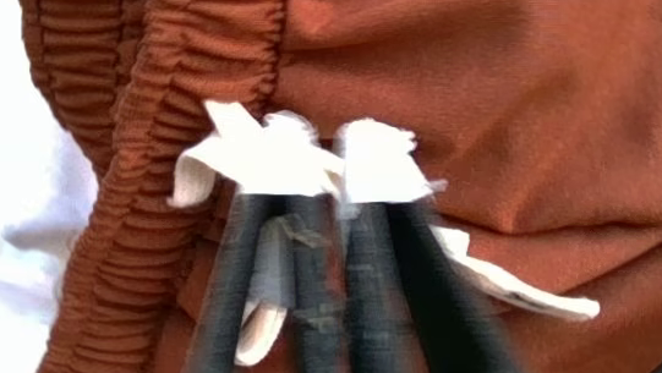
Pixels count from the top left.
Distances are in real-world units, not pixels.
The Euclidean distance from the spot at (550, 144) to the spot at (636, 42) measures 3.7 cm.
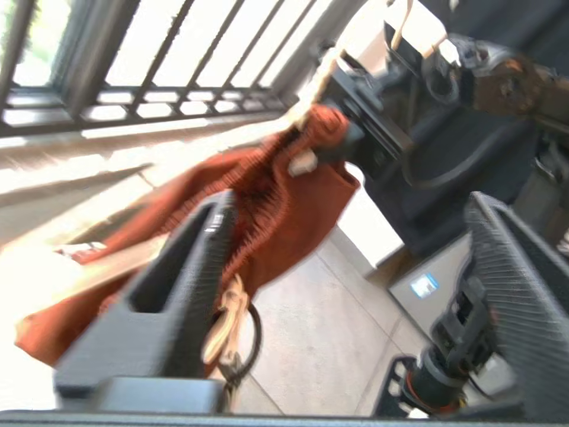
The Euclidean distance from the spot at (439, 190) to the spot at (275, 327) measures 64.7 cm.
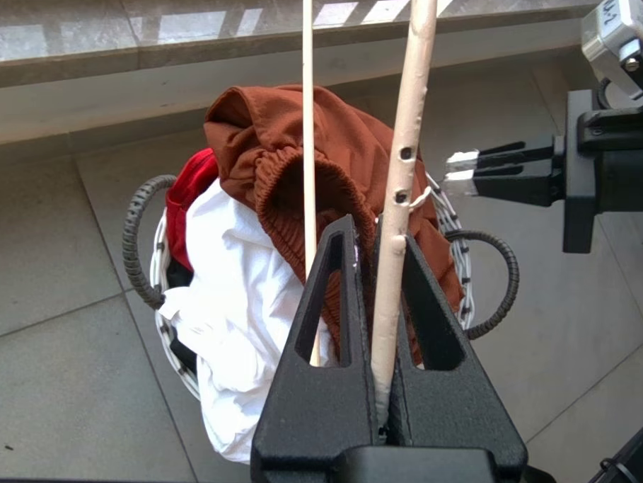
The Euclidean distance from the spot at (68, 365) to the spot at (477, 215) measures 87.7 cm.
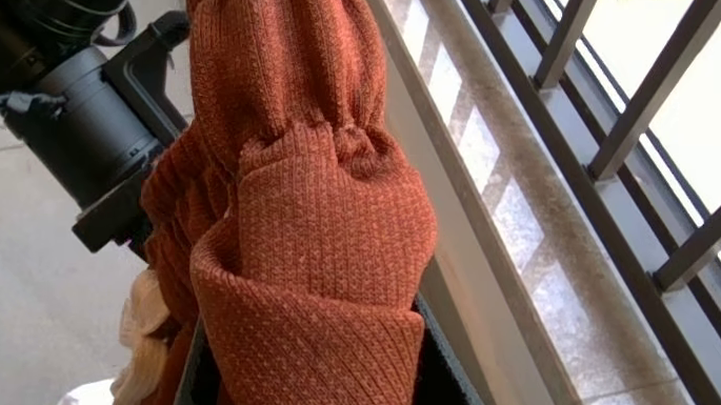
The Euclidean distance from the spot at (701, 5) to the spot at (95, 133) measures 47.3 cm.
